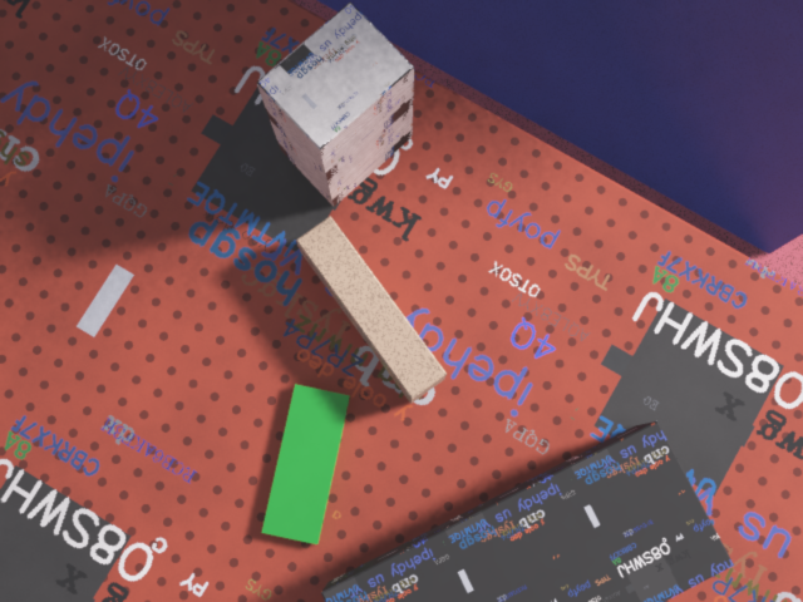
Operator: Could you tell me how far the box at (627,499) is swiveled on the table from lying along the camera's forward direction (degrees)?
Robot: 63°.
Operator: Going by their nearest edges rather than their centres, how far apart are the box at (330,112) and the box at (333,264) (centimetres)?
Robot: 1.3 centimetres.
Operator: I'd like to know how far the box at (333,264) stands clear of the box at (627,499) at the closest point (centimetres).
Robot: 6.4 centimetres.
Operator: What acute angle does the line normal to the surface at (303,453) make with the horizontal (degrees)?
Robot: 90°.
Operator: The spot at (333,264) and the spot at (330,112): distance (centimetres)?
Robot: 9.2 centimetres.
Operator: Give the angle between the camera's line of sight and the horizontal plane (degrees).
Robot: 81°.
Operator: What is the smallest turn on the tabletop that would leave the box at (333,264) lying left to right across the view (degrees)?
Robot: 54°.
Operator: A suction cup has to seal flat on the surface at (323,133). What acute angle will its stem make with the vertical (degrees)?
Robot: 1°.
